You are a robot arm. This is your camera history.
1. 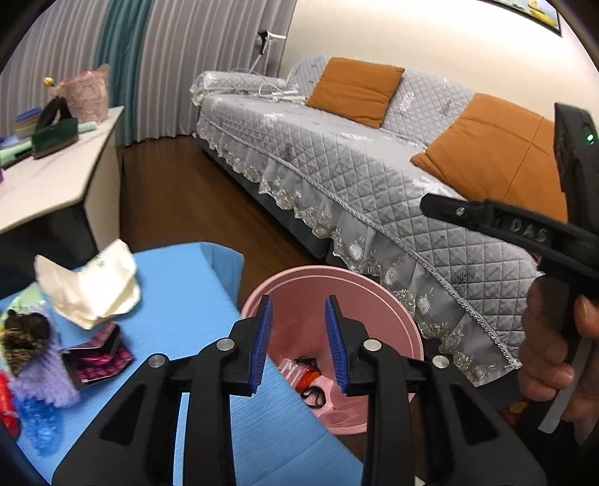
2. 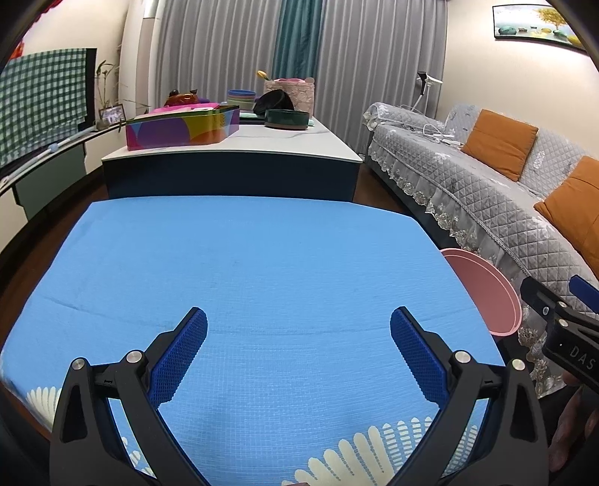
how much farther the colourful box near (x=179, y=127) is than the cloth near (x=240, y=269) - 9.4 cm
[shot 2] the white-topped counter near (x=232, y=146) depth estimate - 40.9 cm
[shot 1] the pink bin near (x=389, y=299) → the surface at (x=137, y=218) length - 92.1 cm
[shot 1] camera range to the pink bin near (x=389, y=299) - 33.4 cm
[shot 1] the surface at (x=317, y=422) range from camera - 15.1 cm
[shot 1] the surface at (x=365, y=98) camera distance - 96.9 cm
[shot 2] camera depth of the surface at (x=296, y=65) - 162.7 cm
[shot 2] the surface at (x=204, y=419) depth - 13.6 cm
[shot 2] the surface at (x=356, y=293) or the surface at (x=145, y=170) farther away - the surface at (x=145, y=170)
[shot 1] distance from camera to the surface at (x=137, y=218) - 75.7 cm
